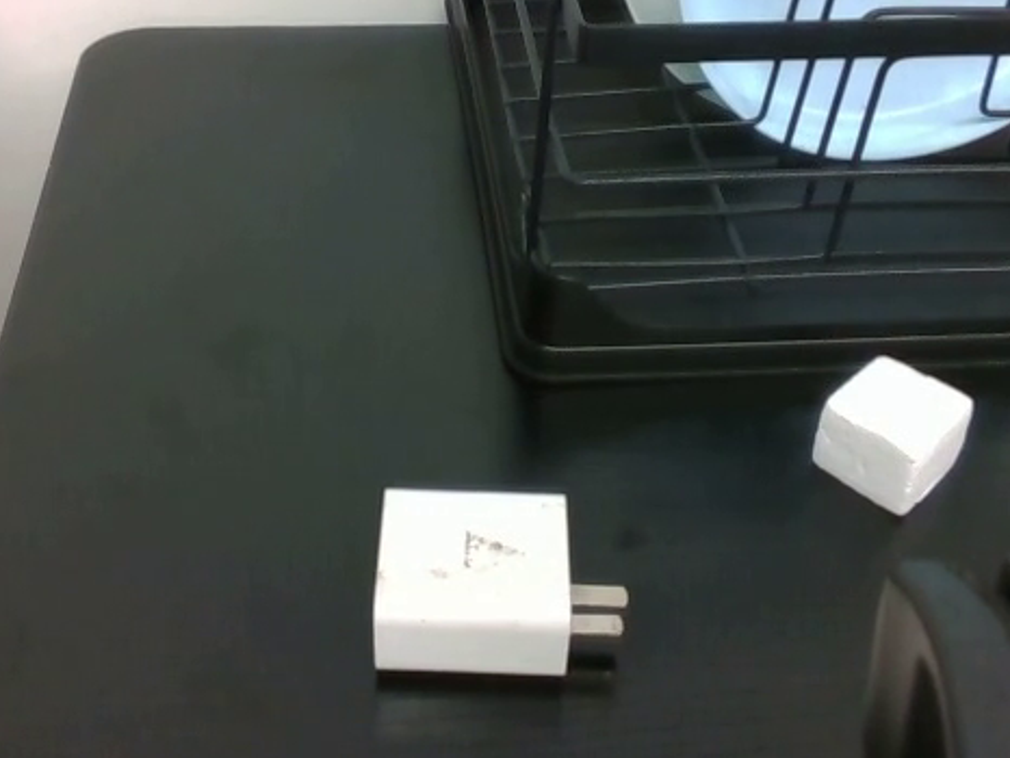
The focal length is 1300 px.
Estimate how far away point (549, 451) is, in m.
0.45
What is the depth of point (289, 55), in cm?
67.9
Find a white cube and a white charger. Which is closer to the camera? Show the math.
White cube: pixel (891, 432), depth ~ 41.7 cm
White charger: pixel (477, 583), depth ~ 36.3 cm
Depths: 36.3 < 41.7
Closer: white charger
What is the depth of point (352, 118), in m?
0.63
